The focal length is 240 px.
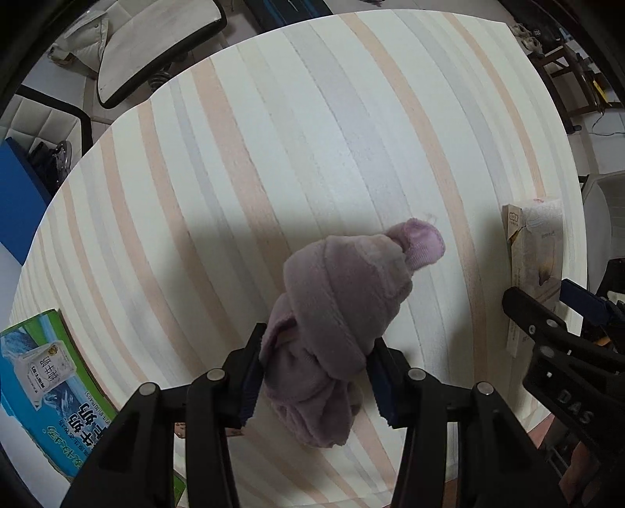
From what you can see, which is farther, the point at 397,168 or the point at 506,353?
the point at 506,353

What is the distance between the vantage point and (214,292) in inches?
4.26

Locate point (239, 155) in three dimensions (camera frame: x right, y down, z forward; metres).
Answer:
(-0.034, -0.050, 0.095)

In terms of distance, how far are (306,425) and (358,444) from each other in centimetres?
7.5

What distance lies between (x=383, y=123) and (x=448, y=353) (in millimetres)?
126

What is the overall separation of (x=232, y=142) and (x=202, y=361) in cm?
11.5

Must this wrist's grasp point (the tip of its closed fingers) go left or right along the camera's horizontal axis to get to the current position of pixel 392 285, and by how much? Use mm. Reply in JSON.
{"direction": "right", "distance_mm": 29}

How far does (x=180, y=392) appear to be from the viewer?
66 millimetres

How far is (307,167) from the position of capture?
3.78 inches

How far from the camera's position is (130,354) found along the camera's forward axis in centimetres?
11.7

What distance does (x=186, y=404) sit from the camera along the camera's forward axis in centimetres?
5.6

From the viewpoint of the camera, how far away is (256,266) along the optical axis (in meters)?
0.105

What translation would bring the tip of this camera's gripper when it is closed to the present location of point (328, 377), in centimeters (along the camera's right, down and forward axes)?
(0.6, 0.9, -4.4)

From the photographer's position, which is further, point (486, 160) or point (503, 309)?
point (503, 309)

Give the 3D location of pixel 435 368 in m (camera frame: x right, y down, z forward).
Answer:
(0.070, 0.059, 0.117)

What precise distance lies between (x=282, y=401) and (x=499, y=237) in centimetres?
13.9

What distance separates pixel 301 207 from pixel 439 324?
3.60 inches

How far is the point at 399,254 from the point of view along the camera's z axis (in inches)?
3.56

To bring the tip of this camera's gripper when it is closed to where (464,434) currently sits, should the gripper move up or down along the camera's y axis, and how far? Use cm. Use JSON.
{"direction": "down", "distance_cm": 1.8}

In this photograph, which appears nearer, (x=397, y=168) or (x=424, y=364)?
(x=397, y=168)

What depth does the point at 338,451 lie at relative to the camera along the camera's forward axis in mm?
132

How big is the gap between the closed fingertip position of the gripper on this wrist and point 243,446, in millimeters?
112

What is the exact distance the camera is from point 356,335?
0.283 feet

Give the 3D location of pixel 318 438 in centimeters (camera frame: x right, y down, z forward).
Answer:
(0.1, 7.5, 8.5)

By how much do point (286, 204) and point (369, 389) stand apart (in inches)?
4.31
